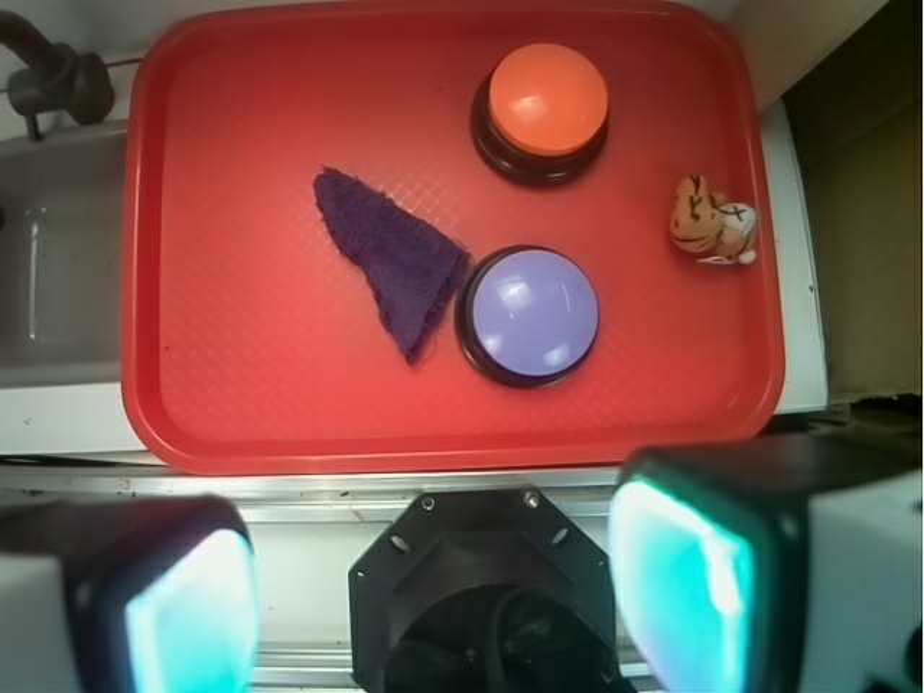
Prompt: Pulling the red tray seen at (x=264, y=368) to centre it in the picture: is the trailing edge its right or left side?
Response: left

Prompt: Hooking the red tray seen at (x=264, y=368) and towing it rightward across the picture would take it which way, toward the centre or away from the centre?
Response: toward the centre

